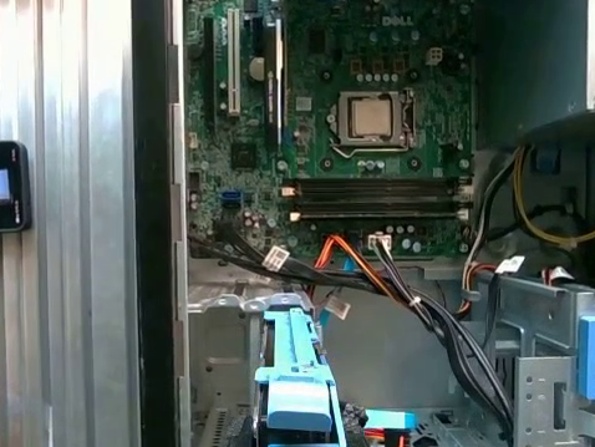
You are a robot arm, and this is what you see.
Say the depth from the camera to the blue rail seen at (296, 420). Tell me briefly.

It's 12.9 cm away.

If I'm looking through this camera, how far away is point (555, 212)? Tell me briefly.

It's about 44.8 cm away.

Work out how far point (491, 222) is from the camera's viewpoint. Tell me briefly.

Around 44.4 cm.

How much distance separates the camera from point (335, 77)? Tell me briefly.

Maybe 42.5 cm.

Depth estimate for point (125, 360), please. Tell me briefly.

It's roughly 42.8 cm from the lens.

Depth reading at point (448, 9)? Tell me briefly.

Approximately 43.1 cm.

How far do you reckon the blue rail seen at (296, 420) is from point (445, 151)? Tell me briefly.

I'd say 34.4 cm.

